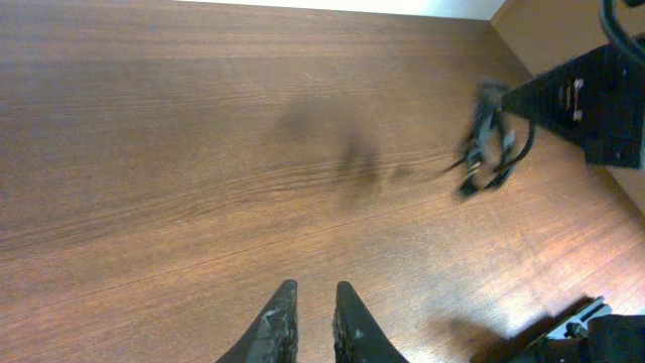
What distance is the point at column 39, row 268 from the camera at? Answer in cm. 33.5 centimeters
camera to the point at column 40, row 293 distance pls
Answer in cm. 32.6 centimeters
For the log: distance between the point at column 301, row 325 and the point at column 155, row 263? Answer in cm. 18.6 centimeters
